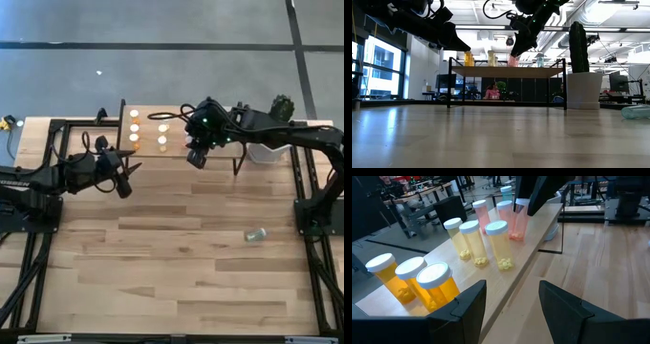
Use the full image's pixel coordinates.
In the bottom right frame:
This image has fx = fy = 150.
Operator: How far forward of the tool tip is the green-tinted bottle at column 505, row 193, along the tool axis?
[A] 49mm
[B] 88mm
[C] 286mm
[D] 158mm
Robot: [C] 286mm
